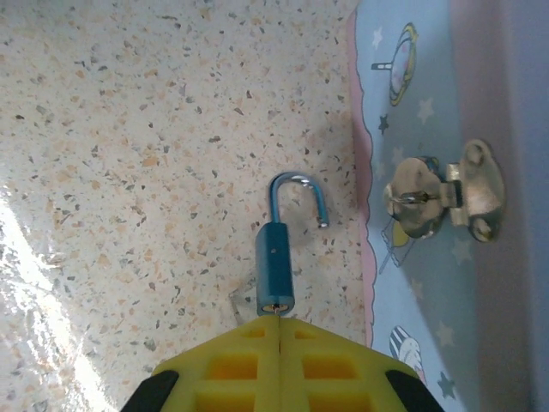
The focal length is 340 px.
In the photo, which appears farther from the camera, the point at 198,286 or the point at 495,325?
the point at 198,286

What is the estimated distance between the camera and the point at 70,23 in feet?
0.382

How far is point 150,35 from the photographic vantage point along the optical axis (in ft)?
0.399

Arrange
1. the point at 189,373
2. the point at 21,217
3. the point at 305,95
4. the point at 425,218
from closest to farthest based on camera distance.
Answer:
1. the point at 189,373
2. the point at 425,218
3. the point at 21,217
4. the point at 305,95

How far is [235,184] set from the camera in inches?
4.95

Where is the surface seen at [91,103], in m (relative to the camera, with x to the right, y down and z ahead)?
(-0.065, -0.037, 0.117)

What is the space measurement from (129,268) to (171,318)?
2.3 centimetres

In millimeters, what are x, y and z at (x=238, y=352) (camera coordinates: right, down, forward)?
(-8, 31, 72)

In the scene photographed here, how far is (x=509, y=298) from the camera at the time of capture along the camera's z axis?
65 millimetres

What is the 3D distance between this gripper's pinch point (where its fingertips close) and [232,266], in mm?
38

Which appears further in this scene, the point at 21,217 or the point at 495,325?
the point at 21,217

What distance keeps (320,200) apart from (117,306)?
83 millimetres

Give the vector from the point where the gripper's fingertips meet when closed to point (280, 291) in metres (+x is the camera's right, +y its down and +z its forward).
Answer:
(0.000, -0.011, 0.002)

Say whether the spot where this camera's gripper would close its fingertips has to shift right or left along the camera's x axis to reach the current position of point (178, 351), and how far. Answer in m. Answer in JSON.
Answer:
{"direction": "left", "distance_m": 0.036}

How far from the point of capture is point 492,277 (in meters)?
0.069

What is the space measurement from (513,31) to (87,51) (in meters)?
0.126

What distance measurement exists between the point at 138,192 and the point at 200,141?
0.029 metres

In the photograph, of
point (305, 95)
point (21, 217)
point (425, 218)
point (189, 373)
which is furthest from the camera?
point (305, 95)

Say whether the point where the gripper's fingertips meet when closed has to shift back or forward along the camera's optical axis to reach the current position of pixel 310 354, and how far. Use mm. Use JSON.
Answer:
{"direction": "back", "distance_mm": 22}

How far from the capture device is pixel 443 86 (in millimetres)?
81

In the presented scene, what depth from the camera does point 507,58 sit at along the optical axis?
0.208 feet

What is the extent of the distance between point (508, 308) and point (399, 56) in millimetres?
74

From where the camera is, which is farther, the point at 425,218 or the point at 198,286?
the point at 198,286

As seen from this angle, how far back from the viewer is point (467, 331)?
0.077 meters

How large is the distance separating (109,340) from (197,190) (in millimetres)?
60

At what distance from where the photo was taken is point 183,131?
123 mm

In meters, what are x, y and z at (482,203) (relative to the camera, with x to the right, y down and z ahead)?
(0.044, -0.001, 0.071)
